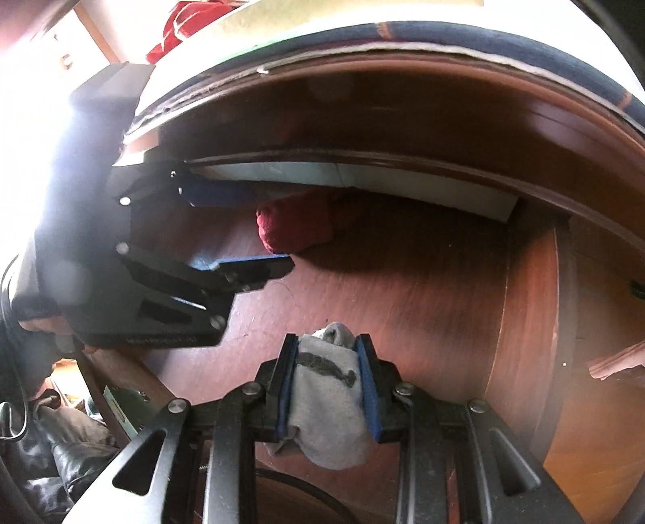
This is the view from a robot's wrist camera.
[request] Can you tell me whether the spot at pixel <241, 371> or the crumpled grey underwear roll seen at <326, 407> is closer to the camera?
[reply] The crumpled grey underwear roll seen at <326, 407>
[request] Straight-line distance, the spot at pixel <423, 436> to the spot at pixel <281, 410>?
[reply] About 2 in
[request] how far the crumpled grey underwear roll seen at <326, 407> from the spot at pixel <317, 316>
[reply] About 4 in
